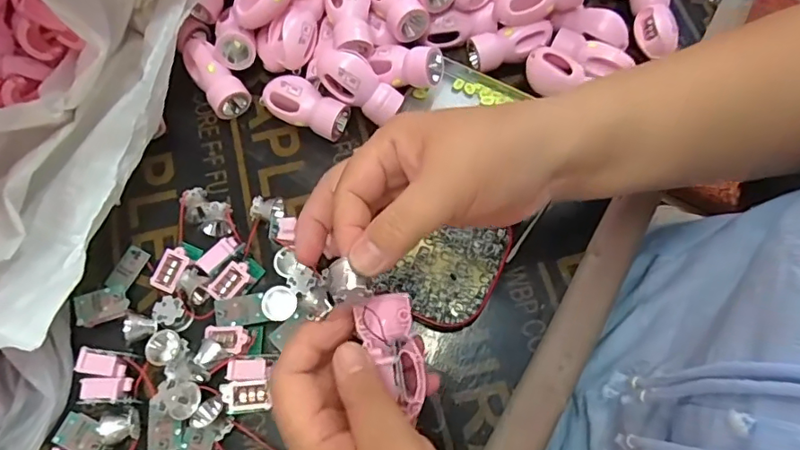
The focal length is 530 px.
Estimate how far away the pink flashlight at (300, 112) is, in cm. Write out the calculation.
Opposite edges: (266, 85), (346, 126)
Real size ≈ 6.9 cm
Size in pixels = √((346 - 266)² + (126 - 85)²) = 90 px
Depth = focal length · real size / size in pixels = 530 · 6.9 / 90 = 40.6 cm
